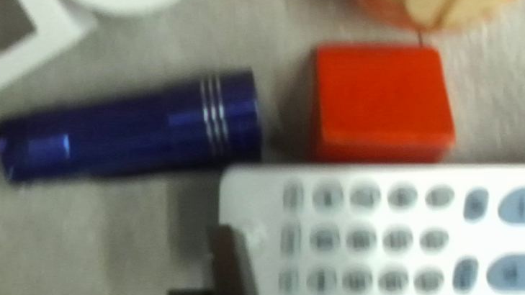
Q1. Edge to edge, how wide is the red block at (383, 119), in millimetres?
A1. approximately 40 millimetres

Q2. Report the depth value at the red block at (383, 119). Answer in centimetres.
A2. approximately 23 centimetres

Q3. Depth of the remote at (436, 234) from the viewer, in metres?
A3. approximately 0.26 metres

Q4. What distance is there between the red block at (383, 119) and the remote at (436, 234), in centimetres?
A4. approximately 5 centimetres

